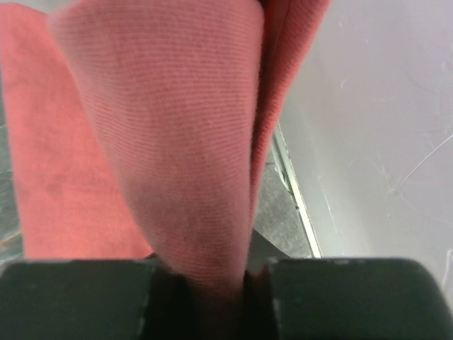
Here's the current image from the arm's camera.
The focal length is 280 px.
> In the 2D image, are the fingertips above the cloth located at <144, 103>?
no
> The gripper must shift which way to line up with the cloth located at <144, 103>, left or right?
left
